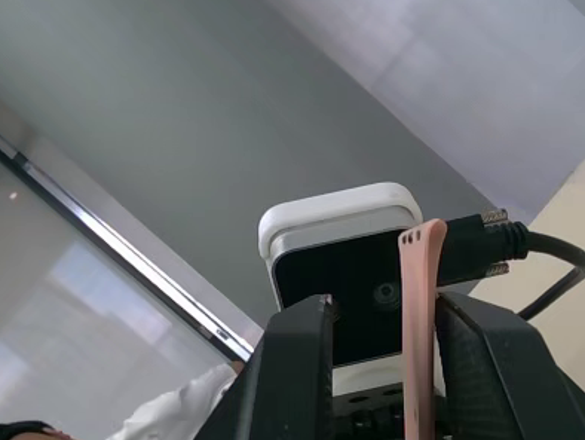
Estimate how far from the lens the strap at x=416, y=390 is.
about 9.5 centimeters

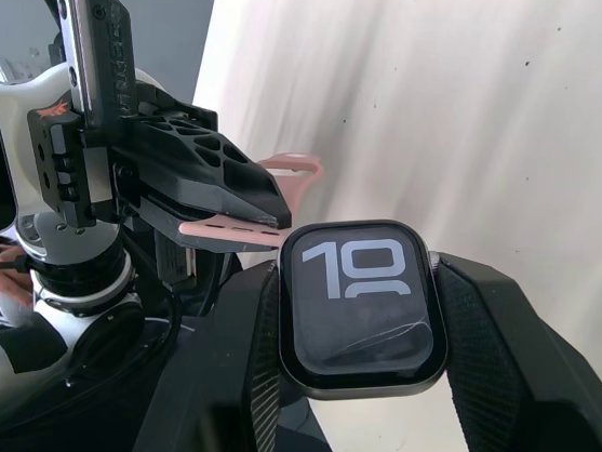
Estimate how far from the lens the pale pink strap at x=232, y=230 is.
about 12.7 centimeters

